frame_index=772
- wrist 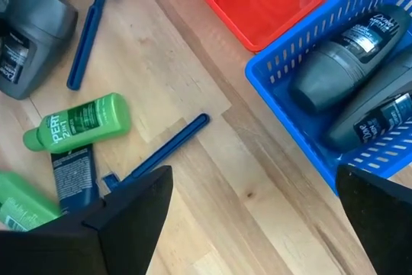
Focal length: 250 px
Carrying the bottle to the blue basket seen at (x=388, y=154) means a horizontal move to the right in the frame.
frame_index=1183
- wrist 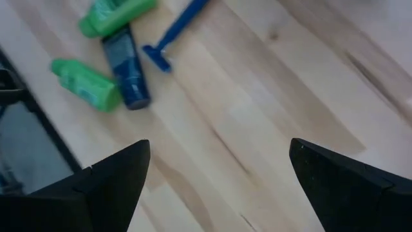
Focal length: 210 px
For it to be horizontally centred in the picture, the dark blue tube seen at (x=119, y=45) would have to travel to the right.
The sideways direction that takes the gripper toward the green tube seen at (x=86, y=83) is left.
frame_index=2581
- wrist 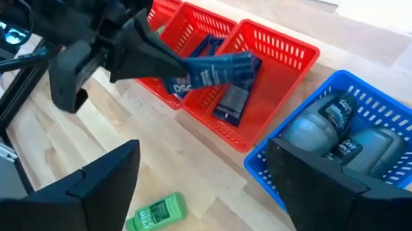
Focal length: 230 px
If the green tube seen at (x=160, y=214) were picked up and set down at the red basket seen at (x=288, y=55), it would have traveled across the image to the right.
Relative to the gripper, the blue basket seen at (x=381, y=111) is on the right.
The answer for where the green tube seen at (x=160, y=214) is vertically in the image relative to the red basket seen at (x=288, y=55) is down.
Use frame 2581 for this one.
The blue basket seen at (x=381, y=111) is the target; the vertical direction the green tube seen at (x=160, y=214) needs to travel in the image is up.
